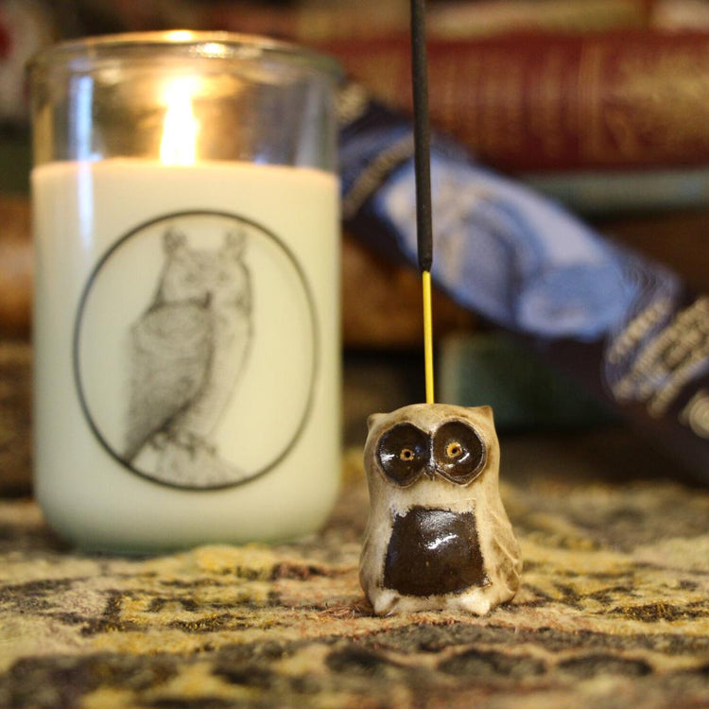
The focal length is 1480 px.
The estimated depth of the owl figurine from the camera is 27 cm.
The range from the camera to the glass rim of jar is 33 cm.
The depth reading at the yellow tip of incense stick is 28 cm.
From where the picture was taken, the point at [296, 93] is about 35 cm away.
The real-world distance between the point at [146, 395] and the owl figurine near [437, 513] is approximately 8 cm.
